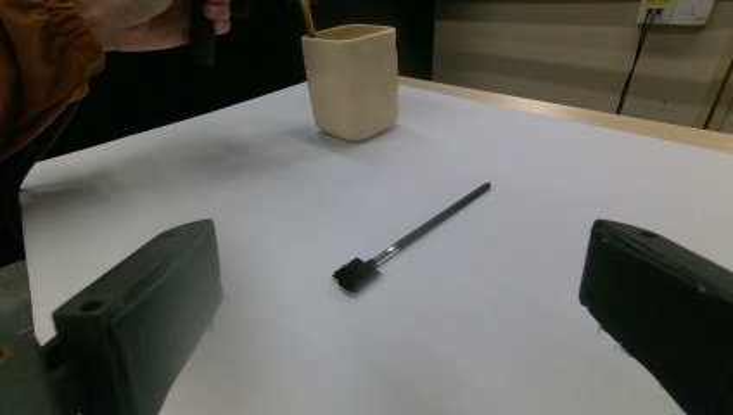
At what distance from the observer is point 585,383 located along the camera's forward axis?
0.173 m

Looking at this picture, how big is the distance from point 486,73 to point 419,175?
54.11 inches

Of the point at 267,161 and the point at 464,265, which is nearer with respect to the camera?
the point at 464,265

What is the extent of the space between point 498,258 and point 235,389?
17.4 cm

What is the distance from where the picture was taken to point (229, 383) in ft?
0.627

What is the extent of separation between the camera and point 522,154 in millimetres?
364

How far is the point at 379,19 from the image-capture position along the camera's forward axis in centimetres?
119.1

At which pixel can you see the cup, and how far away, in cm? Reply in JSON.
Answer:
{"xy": [351, 82], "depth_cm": 38.0}

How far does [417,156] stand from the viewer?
15.01 inches

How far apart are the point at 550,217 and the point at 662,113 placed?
4.237ft

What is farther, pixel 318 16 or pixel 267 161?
pixel 318 16

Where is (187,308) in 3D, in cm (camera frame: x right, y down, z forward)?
(-3.5, 2.0, 7.4)

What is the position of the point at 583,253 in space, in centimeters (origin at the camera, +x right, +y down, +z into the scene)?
(14.2, 3.1, 24.3)

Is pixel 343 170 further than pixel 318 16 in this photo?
No

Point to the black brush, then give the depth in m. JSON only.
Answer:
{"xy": [415, 234], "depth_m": 0.275}

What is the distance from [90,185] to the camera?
0.400 meters

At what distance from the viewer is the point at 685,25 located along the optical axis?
3.555 ft

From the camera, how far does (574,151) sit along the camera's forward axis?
358 mm

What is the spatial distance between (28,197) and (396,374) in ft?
1.427
